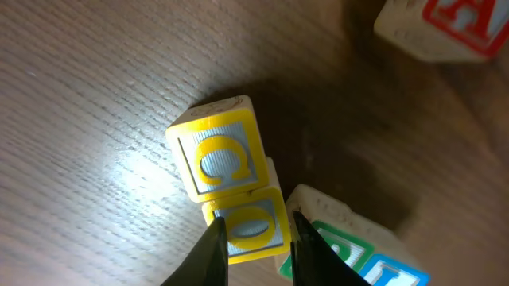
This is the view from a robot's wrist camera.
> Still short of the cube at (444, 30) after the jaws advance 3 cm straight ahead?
no
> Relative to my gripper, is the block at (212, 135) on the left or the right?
left
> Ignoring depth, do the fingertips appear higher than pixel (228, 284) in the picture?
yes
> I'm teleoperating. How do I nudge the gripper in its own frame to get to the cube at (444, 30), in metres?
right: 0.060 / up: 0.070 / forward: 0.015
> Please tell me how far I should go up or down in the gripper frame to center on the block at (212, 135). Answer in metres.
up: 0.038
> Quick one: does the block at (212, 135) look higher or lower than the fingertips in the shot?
higher
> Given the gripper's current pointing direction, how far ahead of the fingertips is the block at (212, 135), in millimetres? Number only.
7
